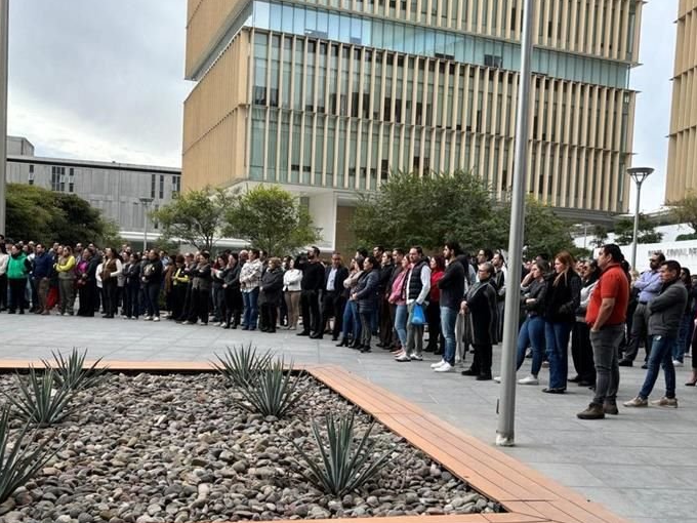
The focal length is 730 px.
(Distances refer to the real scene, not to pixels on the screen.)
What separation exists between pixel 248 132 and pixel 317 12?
9.45 m

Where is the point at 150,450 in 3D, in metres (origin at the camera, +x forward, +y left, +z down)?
(5.38, 1.48, 1.41)

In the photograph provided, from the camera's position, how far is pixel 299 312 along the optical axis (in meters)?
18.2

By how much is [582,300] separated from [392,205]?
25.6 meters

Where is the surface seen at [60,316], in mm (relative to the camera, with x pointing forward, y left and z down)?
(17793, 7058, 1347)

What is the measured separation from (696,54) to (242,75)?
109ft

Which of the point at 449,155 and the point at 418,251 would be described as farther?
the point at 449,155

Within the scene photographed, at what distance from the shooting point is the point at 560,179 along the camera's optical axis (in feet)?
179

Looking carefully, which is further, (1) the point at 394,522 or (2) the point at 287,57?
(2) the point at 287,57

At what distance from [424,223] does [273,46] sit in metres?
19.3

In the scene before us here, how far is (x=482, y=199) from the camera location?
36004 millimetres

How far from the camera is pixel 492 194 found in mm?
49566

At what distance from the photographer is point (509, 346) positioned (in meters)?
5.97

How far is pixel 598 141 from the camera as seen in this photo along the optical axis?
183ft

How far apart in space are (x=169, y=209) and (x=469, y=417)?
125ft

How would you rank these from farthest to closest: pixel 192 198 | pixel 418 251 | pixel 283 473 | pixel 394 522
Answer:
pixel 192 198, pixel 418 251, pixel 283 473, pixel 394 522

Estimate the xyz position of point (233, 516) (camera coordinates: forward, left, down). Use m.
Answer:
(4.08, 0.65, 1.44)

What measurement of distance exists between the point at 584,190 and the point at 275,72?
2488 cm

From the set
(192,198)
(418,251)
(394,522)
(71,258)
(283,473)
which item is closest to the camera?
(394,522)

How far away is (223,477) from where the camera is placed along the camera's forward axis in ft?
15.6

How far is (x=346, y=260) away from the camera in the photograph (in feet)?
160

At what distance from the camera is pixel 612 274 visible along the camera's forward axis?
7.45 metres

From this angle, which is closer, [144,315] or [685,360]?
[685,360]
